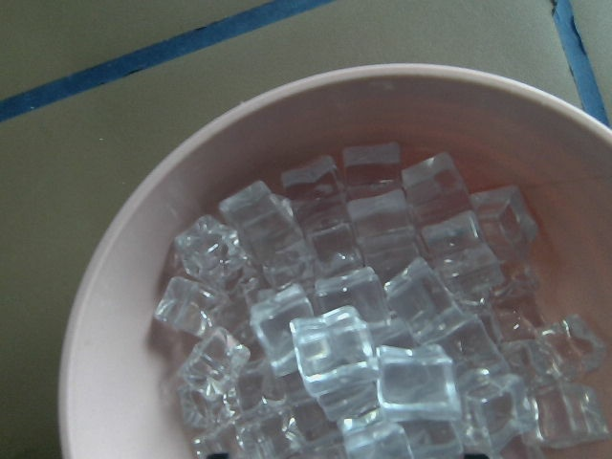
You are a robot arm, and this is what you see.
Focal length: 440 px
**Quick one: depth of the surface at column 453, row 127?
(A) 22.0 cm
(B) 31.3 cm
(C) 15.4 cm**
(C)

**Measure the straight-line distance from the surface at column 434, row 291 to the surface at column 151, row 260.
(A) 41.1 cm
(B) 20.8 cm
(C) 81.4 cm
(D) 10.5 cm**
(D)

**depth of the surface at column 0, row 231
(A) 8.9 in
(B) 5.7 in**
(A)

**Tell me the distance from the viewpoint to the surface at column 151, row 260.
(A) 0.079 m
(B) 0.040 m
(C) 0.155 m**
(C)

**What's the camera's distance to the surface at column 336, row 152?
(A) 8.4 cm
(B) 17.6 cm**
(B)

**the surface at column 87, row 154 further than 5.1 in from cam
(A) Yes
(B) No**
(A)

